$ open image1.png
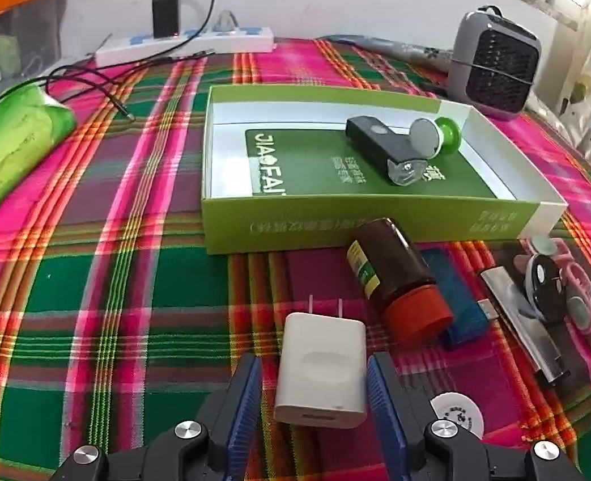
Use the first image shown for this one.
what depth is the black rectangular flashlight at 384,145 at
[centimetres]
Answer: about 22.3 cm
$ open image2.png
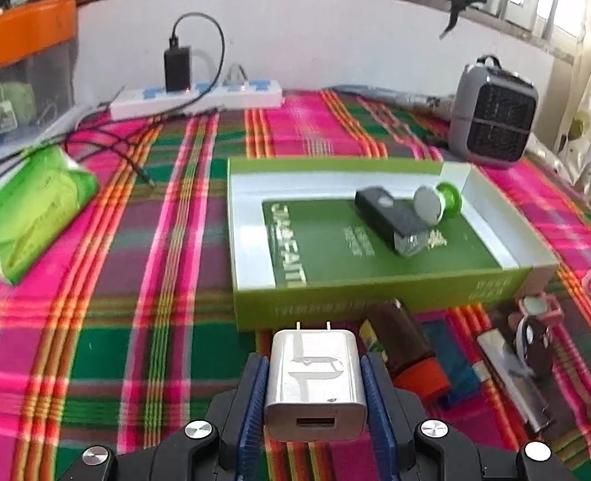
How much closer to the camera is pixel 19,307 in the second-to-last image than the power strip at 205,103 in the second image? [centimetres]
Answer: 32.1 cm
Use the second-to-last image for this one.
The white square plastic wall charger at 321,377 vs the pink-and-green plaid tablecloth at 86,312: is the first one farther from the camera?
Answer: no
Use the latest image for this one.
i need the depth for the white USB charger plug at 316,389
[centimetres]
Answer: about 9.7 cm
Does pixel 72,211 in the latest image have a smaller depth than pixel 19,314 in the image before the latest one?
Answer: no
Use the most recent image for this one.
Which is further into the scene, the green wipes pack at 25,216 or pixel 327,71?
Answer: pixel 327,71
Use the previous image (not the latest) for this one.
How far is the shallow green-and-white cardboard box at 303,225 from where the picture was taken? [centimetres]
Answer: about 16.7 cm
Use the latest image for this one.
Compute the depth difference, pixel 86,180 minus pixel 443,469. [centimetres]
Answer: about 21.7 cm
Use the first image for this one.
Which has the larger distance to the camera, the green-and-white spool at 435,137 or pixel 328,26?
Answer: pixel 328,26
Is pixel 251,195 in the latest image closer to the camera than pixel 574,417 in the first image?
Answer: no
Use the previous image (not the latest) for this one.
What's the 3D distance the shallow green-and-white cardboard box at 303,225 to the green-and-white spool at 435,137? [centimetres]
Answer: about 14.4 cm
